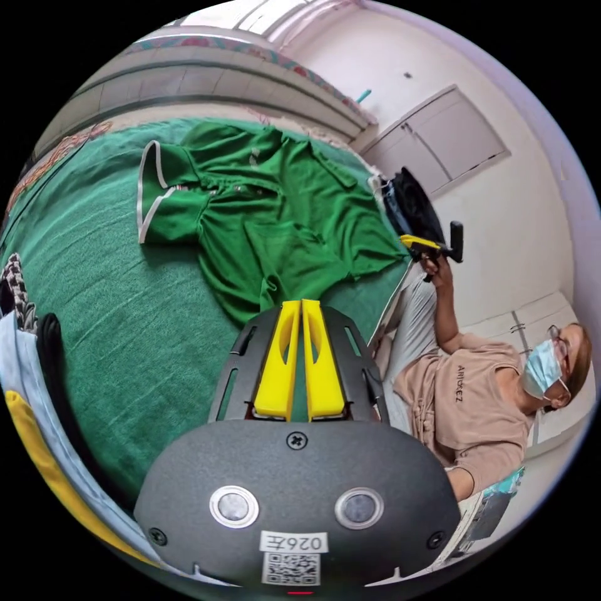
Question: Would you say pixel (246, 308) sits under 0.4 m away from the camera?
Answer: Yes.

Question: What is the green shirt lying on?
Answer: The green shirt is lying on a bed with a green cover.

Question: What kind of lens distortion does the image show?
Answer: Round fisheye distortion

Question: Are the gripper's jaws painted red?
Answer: No, the gripper's jaws are yellow.

Question: Tell me the distance between the camera and the green polo shirt located at (275, 213). Reply in plain English.
Answer: I'd say 0.346 m.

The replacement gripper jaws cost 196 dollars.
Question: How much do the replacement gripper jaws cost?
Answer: 196 dollars

